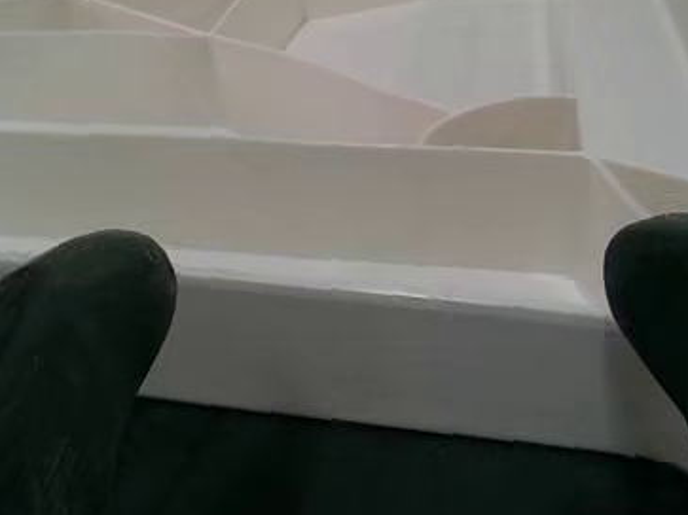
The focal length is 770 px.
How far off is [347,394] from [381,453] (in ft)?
0.039

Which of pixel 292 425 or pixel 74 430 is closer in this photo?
pixel 74 430

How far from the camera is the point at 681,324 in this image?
0.288ft

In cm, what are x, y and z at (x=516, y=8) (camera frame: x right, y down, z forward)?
(6.7, -9.7, 29.2)

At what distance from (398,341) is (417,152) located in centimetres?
3.4

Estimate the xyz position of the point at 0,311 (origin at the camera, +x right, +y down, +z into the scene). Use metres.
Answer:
(-0.032, 0.005, 0.072)

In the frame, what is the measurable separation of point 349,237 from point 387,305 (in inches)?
0.71

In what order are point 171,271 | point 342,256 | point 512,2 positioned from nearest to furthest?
point 171,271 → point 342,256 → point 512,2

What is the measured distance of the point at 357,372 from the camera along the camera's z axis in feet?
0.463

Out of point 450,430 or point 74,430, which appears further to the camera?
point 450,430

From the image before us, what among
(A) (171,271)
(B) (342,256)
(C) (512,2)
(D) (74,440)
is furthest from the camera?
(C) (512,2)

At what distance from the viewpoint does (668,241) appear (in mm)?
90

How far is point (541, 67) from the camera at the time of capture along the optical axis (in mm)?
234

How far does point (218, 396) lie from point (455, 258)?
54 mm

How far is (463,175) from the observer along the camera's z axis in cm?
13.6

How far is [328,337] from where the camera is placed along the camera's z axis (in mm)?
138

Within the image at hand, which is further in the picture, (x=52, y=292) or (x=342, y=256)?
(x=342, y=256)

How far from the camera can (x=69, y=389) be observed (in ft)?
0.231

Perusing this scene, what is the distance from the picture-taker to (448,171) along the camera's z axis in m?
0.137

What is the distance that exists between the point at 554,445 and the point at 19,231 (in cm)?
11.2

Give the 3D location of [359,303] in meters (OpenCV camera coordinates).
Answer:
(0.003, 0.008, 0.133)

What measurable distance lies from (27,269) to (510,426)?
90 mm

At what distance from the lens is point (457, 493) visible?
134 millimetres
